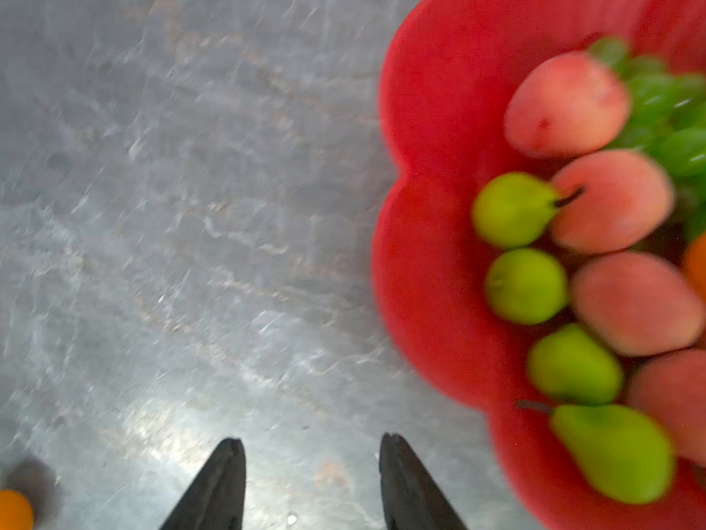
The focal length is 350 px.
How far does the camera sit from the fruit bowl at (442, 83), in millimeters? Roughly is fine.

~156 mm

How far does the camera sit from pixel (192, 381), in millimeters? Roughly is fine.

~174 mm

How far does the camera sit from pixel (258, 434), in millimeters? Roughly is fine.

~175 mm

How far does the camera sit from pixel (618, 99), in millimeters? Roughly is fine.

~154 mm

How far does the camera sit from pixel (302, 72), in millimeters? Roughly is fine.

~187 mm

How far does the camera sit from pixel (63, 265), in millimeters? Roughly is fine.

~172 mm

